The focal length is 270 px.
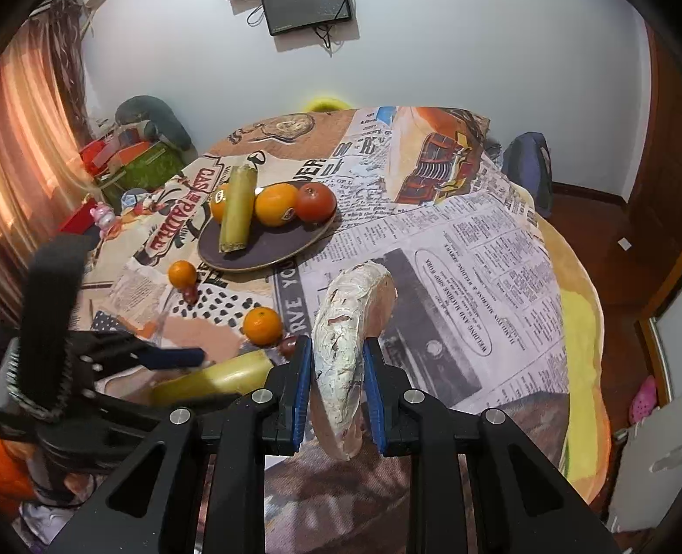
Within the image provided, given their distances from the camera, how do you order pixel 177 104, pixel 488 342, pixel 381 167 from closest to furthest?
1. pixel 488 342
2. pixel 381 167
3. pixel 177 104

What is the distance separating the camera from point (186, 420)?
0.059 m

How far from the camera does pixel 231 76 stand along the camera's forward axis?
106.7 centimetres

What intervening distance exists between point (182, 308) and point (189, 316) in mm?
20

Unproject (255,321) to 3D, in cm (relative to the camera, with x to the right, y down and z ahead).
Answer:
(-7.1, 3.7, 21.5)

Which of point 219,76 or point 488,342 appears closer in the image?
point 488,342

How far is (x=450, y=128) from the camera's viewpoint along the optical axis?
0.466 metres

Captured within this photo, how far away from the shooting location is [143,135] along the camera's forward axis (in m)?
1.109

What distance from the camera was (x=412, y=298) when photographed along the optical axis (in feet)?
0.790

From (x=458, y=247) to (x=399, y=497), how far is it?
0.803ft

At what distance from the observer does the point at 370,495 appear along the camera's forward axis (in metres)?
0.131

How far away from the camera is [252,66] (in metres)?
1.025

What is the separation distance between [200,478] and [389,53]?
4.718 ft

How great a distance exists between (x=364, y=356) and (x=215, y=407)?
0.103m

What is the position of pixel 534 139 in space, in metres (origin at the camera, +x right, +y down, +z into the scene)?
(0.947, -0.670, 0.932)

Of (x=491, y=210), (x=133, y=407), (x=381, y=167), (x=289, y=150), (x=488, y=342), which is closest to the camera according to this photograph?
(x=133, y=407)

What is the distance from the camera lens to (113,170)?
41.14 inches

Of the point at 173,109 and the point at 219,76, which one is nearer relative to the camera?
the point at 219,76

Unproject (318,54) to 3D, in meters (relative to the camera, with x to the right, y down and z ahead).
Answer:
(-0.102, -1.081, 0.972)

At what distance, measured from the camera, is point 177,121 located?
1204 mm

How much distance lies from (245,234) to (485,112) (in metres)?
1.382

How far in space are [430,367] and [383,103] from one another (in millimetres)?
1339

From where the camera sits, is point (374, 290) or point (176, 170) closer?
point (374, 290)
